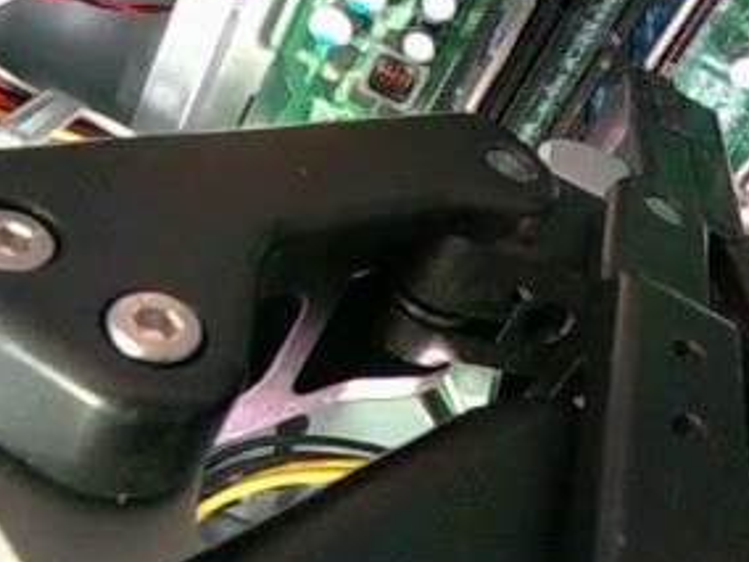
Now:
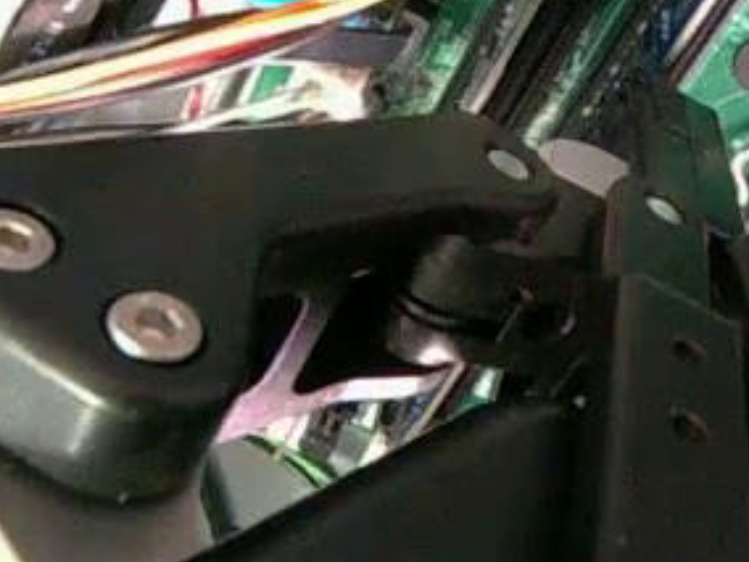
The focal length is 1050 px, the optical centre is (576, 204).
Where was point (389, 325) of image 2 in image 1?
on the gripper
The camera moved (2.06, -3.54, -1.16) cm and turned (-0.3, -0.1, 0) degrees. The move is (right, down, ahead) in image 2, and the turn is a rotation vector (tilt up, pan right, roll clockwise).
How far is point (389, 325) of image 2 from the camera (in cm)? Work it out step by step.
Same point in image 1: it moves with the camera, so can't triangulate
Depth by eye ≈ 11.2 cm
